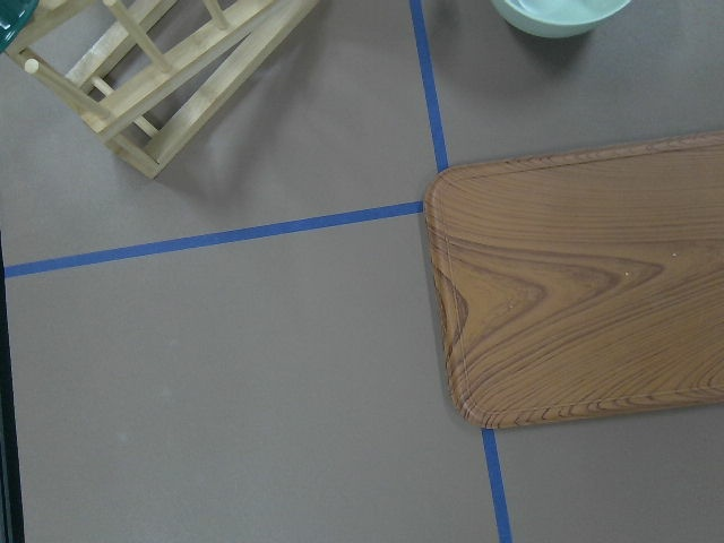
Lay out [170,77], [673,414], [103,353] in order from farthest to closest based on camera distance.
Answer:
[103,353], [673,414], [170,77]

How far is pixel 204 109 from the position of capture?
452mm

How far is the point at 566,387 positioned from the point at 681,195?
0.18m

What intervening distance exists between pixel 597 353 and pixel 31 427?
47.5 centimetres

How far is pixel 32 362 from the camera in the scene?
1.487 feet

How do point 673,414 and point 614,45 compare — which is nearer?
point 673,414

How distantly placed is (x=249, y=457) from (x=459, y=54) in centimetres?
38.9

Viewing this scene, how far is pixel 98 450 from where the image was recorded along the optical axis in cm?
44.2

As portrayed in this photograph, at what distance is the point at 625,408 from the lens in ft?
1.35

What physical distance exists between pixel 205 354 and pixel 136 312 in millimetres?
71

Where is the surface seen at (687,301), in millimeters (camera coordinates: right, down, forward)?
(258, 21, 417)

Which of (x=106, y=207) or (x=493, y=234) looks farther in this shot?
(x=106, y=207)

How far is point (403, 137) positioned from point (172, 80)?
190 mm

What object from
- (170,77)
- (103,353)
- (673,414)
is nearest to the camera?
(170,77)

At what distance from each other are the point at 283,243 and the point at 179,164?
4.66 inches

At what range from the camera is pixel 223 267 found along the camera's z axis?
0.45 metres

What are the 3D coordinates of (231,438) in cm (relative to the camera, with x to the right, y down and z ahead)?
(-10.9, 13.6, 43.6)

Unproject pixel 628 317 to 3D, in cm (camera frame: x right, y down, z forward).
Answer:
(21.1, 3.4, 41.8)

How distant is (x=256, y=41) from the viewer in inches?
17.98

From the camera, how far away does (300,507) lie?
0.43m

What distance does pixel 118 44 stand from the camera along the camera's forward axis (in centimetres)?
46.3

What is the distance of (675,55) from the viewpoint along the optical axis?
0.45 meters

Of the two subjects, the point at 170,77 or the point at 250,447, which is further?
the point at 250,447
